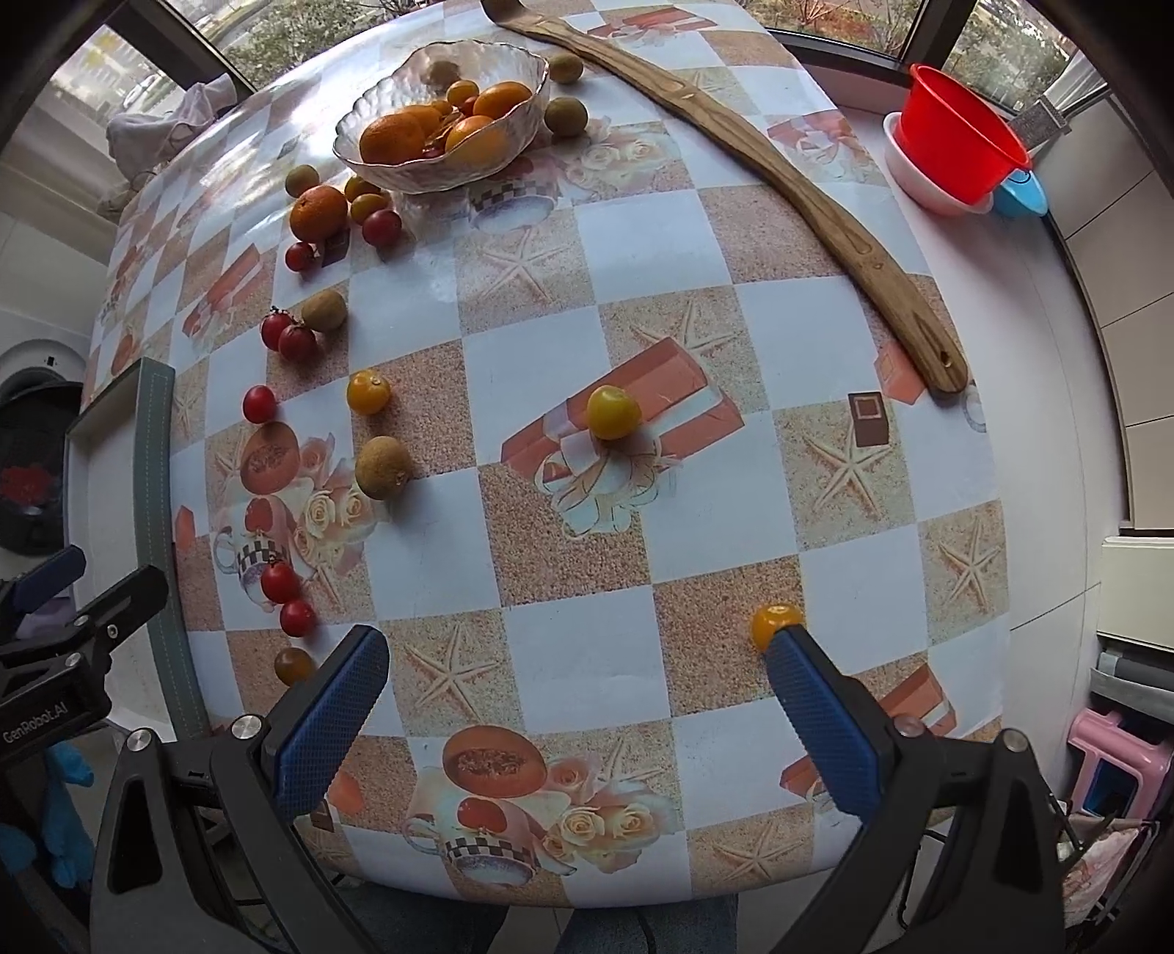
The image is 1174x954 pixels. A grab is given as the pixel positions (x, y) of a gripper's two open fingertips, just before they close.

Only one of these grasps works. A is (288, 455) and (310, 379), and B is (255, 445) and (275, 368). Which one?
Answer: B

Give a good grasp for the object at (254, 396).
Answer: [[255, 442], [277, 371]]

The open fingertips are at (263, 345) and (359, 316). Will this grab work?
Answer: Yes

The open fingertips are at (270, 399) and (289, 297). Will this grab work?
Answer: No

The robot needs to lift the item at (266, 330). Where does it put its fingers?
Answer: [[296, 397], [323, 281]]

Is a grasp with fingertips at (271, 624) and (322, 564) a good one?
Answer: Yes

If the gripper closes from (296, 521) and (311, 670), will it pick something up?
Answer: No

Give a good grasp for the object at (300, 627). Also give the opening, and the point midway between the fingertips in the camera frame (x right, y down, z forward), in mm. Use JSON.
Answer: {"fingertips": [[274, 613], [316, 580]], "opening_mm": 41, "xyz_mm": [-151, 52, 204]}

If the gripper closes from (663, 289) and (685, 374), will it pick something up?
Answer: No

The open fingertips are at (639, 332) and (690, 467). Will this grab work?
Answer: No

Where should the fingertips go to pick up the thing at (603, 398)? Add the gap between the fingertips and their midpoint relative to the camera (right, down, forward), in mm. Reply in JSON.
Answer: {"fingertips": [[564, 426], [663, 407]], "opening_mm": 42, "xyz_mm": [16, -36, 186]}

